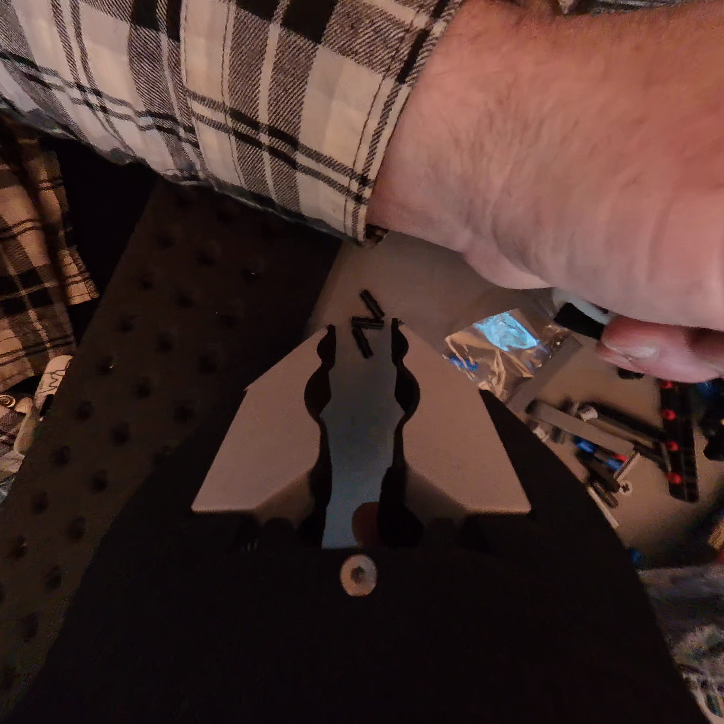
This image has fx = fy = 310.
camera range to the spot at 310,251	14 cm
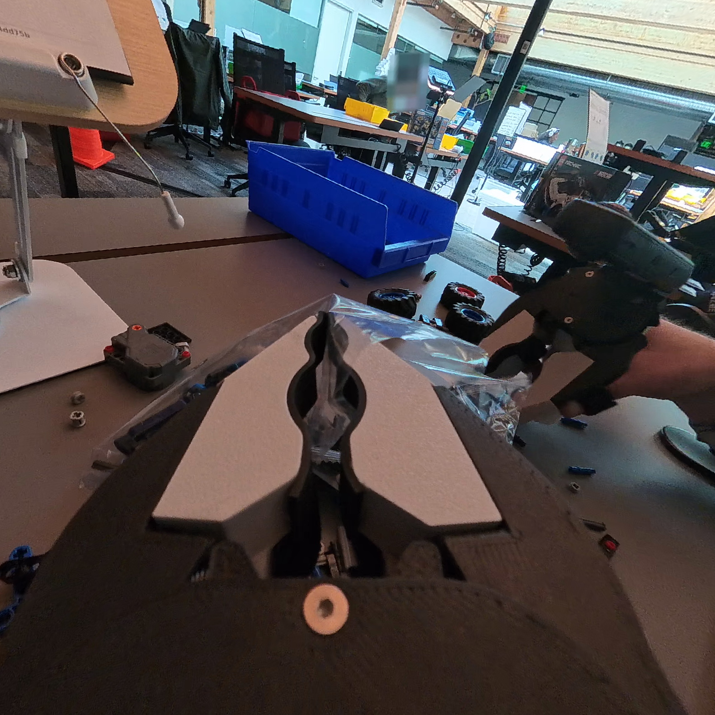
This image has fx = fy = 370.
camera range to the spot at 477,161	144 cm
